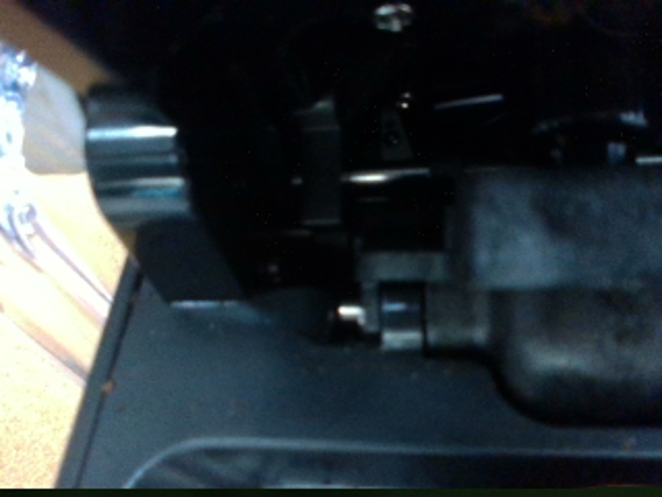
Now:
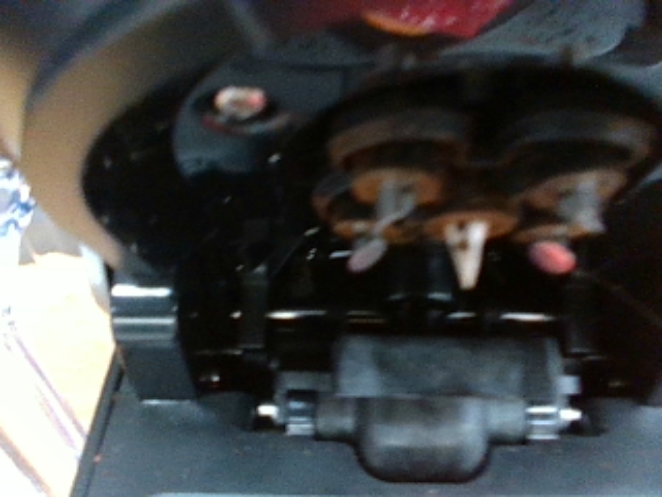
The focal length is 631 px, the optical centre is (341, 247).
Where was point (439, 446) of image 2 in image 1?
[641, 368]
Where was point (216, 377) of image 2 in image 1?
[274, 270]
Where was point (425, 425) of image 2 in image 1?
[617, 335]
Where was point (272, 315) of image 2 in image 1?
[350, 178]
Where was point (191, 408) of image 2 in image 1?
[239, 313]
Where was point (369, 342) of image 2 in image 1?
[529, 181]
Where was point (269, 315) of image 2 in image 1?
[347, 178]
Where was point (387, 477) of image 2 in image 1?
[550, 417]
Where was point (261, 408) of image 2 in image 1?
[342, 312]
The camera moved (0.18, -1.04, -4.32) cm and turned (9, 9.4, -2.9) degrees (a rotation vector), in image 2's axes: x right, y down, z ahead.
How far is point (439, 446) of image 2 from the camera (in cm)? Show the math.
Match in image 1: (641, 368)
Lens distortion: small
Without the rotation = (641, 368) rotated by (-9, -9.4, 2.9) degrees = (524, 476)
Parallax in x = 524 - 439 = 85 px
Pixels from centre = 524 - 341 = 183 px
Depth = (focal length × move right - pixels from centre × move ahead) / parallax = (631 × 0.18 - 183 × (-4.32)) / 85 = (113.58 - (-790.56)) / 85 = 904.14 / 85 = 10.6 cm
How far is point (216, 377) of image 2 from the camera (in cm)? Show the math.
Match in image 1: (274, 270)
Lens distortion: small
Without the rotation = (274, 270) rotated by (-9, -9.4, 2.9) degrees = (160, 367)
Parallax in x = 160 - 216 = -56 px
Pixels from centre = 160 - 341 = -181 px
Depth = (focal length × move right - pixels from centre × move ahead) / parallax = (631 × 0.18 - (-181) × (-4.32)) / (-56) = (113.58 - 781.92) / (-56) = -668.34 / (-56) = 11.9 cm
